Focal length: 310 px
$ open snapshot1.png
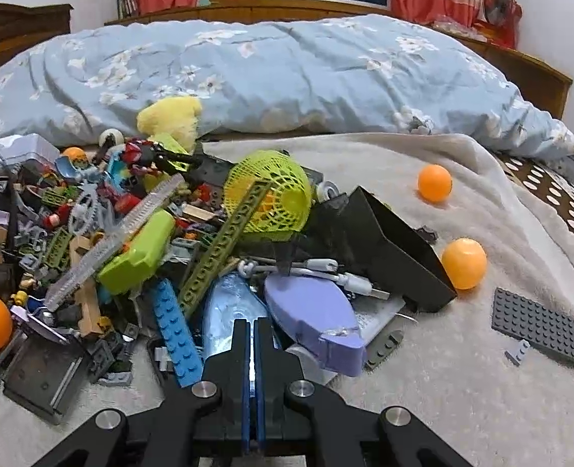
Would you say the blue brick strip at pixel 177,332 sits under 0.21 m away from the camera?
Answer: Yes.
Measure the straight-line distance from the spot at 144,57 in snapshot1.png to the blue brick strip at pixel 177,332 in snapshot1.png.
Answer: About 0.575 m.
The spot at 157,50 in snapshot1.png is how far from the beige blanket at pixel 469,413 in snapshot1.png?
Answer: About 0.693 m.
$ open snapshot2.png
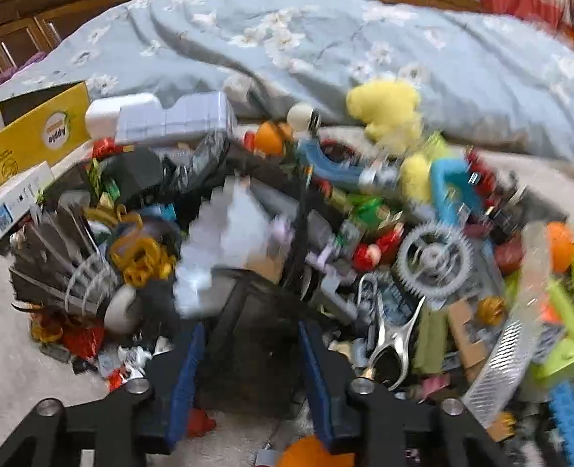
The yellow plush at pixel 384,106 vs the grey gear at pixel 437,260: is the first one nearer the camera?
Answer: No.
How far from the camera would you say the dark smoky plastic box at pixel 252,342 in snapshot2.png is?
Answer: About 0.119 m.
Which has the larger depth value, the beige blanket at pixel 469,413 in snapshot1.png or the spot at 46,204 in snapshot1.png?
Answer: The spot at 46,204 in snapshot1.png.
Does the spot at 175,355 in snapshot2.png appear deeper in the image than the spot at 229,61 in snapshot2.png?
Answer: No.
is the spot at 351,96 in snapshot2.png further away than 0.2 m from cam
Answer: Yes.
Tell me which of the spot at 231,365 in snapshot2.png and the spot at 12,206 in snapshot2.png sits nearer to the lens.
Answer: The spot at 231,365 in snapshot2.png.
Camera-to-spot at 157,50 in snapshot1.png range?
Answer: About 0.500 m.
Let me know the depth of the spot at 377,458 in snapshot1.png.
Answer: About 0.059 m.
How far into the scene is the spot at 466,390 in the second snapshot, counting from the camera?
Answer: About 0.115 m.
